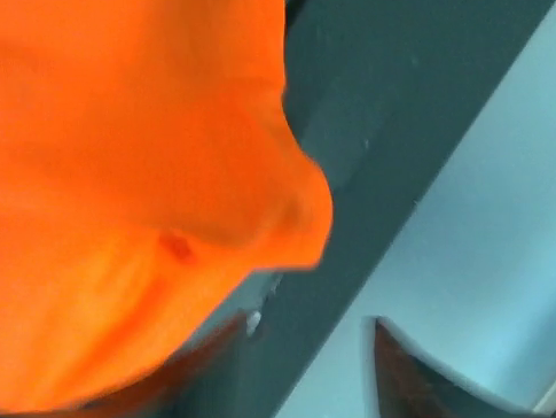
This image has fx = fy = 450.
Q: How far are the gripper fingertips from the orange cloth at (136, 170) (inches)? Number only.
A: 3.5
